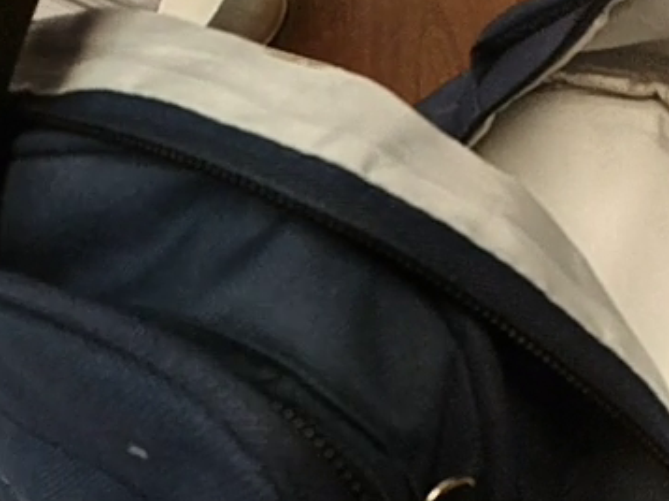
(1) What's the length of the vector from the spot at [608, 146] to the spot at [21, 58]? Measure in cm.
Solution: 21.1 cm
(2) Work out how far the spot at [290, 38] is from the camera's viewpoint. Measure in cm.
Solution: 44.2 cm
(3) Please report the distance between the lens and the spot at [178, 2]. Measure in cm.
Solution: 46.5 cm
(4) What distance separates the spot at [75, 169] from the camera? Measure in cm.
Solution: 8.5 cm
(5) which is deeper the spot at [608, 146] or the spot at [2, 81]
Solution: The spot at [608, 146]
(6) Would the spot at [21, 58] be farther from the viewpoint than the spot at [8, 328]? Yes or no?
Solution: Yes
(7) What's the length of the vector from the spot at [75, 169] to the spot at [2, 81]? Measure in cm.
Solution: 2.4 cm
